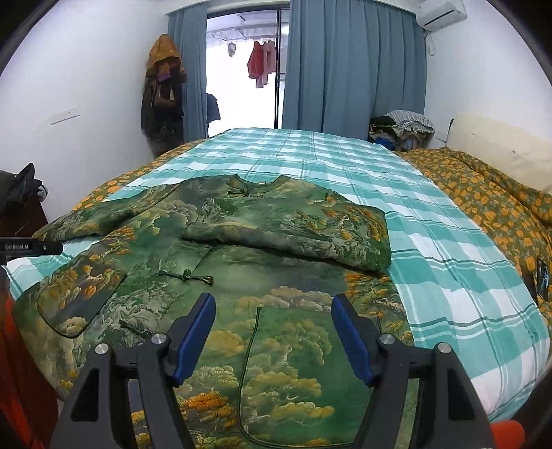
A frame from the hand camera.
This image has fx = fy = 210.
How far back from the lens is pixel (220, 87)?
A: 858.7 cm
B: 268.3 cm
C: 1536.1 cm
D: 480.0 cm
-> B
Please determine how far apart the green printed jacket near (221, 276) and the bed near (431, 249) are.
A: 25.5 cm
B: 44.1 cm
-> B
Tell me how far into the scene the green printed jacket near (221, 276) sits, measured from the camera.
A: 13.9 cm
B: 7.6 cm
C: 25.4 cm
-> C
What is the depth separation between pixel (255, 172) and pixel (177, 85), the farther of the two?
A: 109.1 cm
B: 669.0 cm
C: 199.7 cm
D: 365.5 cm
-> A
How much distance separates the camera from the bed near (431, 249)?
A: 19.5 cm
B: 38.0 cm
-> B
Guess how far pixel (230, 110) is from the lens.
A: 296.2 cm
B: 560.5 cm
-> A
